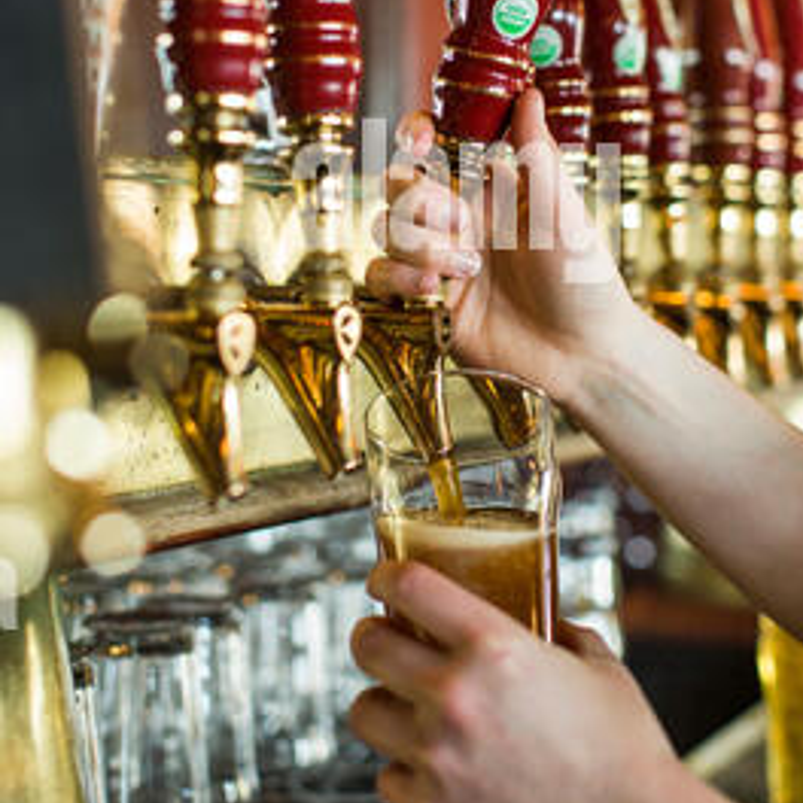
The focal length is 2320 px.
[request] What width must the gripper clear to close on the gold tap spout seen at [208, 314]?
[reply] My estimate is 38 mm.
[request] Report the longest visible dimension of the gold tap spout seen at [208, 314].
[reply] close to 150 mm
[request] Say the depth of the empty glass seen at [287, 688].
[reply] Roughly 1331 mm.
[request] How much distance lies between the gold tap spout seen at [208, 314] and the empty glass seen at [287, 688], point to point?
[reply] 514 mm or so.
